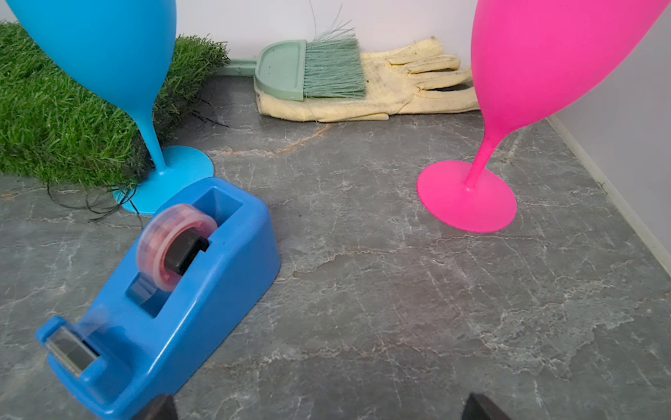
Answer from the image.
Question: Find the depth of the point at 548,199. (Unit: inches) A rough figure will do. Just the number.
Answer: 11

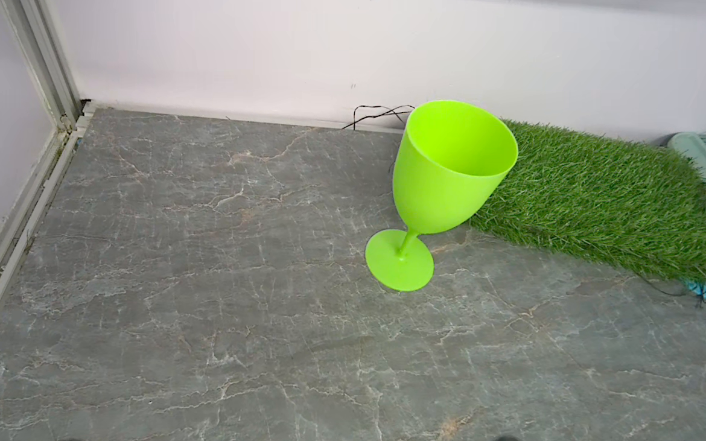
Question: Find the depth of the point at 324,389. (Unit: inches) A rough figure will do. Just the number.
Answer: 14

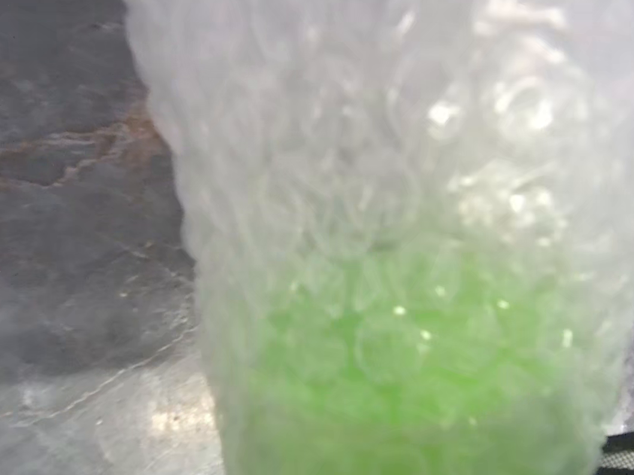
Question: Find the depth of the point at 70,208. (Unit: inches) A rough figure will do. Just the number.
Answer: 4

